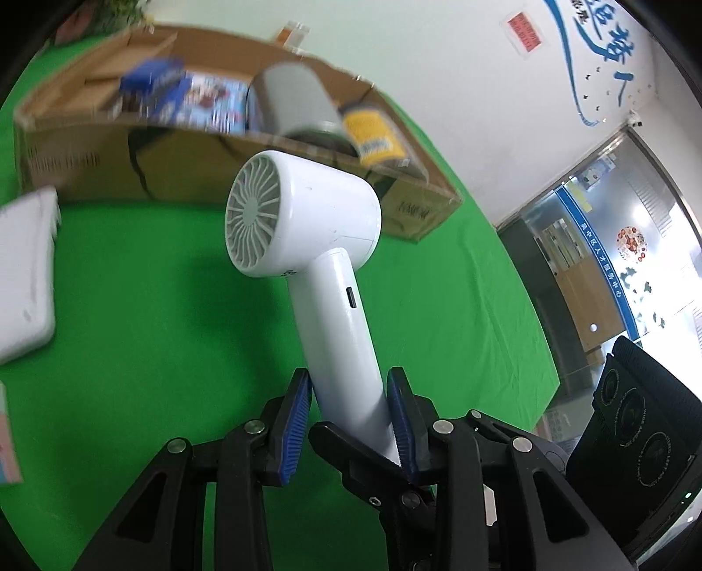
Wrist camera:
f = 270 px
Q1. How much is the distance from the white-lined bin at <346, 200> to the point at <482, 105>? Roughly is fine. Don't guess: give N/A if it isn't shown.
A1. N/A

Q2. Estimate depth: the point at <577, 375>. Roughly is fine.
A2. Roughly 189 cm.

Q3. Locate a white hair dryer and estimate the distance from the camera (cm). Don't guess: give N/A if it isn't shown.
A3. <307, 219>, 10 cm

